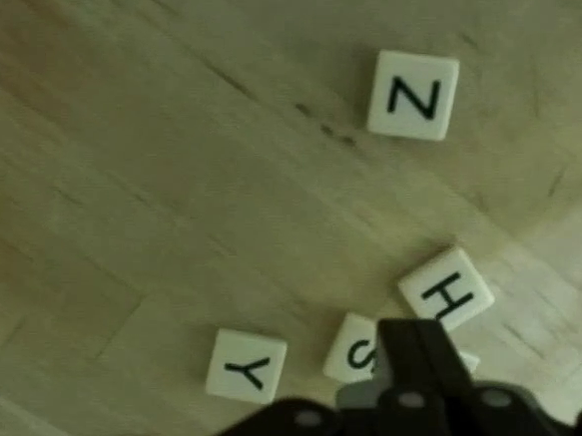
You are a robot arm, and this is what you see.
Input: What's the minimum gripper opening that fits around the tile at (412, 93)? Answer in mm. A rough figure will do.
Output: 19
